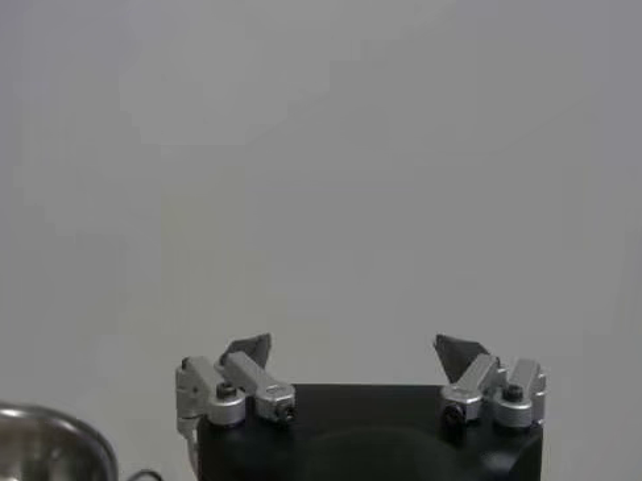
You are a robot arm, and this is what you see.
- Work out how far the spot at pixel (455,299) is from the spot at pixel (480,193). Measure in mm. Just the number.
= 107
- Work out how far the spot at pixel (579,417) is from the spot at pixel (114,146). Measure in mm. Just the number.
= 644
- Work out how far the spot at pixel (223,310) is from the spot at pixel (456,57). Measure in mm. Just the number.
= 390
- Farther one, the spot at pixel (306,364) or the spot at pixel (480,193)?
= spot at pixel (306,364)
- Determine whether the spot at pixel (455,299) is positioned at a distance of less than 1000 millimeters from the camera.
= Yes
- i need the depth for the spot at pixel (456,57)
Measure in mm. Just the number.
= 420
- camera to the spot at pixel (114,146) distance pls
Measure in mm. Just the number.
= 612
